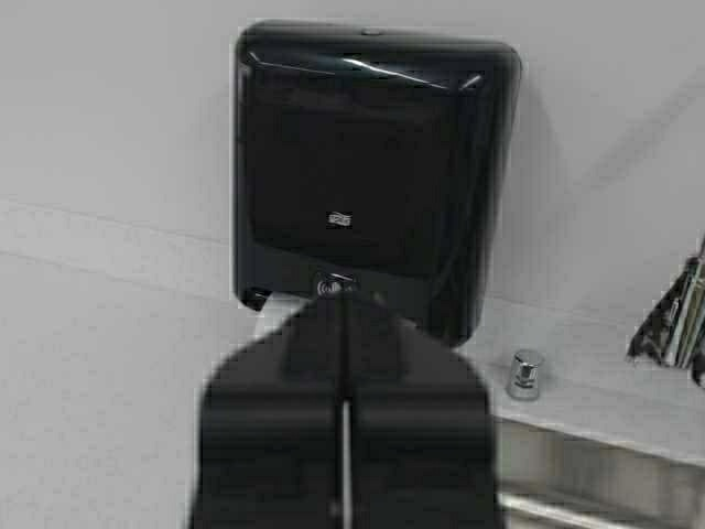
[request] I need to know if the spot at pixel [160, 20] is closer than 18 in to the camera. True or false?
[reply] false
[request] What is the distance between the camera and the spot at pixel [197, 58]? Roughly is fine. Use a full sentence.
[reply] The spot at pixel [197, 58] lies at roughly 96 cm from the camera.
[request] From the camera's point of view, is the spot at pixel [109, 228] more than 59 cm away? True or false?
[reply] true
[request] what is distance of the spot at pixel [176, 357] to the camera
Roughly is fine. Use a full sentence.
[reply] From where the picture was taken, the spot at pixel [176, 357] is about 95 cm away.
